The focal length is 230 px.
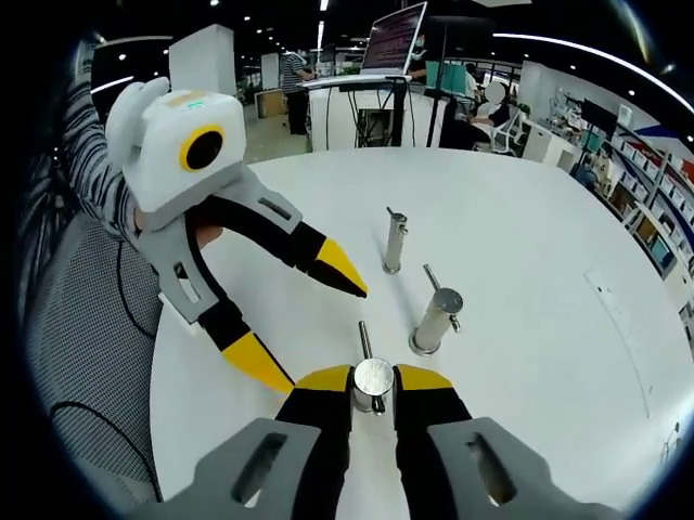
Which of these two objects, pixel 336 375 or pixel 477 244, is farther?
pixel 477 244

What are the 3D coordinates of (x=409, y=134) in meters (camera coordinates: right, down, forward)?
(0.429, -1.170, 1.799)

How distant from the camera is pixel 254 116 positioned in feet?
12.583

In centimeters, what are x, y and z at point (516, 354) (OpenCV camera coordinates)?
(14.2, 8.2, 16.4)

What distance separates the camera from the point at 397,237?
0.195 m

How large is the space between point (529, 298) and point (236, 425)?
30.7cm

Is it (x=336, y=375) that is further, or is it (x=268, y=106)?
(x=268, y=106)

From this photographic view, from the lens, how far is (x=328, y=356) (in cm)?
16.8

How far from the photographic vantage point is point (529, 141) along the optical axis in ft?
7.369

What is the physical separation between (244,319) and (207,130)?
0.162 meters

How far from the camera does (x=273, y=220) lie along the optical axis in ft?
0.463

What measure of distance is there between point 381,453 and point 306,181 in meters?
0.375

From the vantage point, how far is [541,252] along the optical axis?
0.258 metres

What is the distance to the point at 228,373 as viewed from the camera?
15.0 centimetres

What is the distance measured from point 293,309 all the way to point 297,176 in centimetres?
26.8

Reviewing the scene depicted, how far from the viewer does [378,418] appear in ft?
0.447

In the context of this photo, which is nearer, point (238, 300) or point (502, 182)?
point (238, 300)

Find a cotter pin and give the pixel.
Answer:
(365,341)
